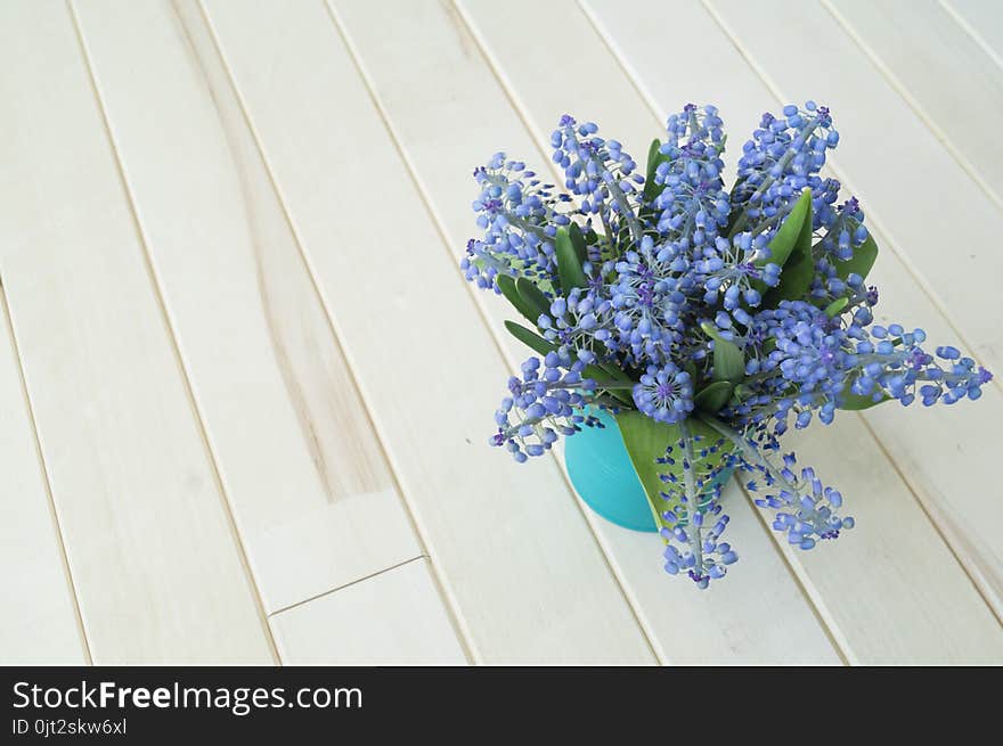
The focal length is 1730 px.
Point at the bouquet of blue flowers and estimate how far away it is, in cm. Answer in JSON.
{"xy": [699, 316], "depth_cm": 77.4}
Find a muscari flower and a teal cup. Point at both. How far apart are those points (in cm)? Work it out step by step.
Muscari flower: at (544, 404), depth ≈ 75.1 cm
Teal cup: at (610, 475), depth ≈ 87.5 cm
Difference in the image plane ≈ 5.3 cm
Depth difference = 87.5 - 75.1 = 12.4 cm
Total distance = sqrt(difference in the image plane^2 + depth difference^2) = sqrt(5.3^2 + 12.4^2) = 13.5 cm
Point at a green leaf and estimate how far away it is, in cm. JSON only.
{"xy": [654, 448], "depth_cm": 77.9}
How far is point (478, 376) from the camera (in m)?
0.972
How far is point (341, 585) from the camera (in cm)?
90.7
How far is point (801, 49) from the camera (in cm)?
111.6
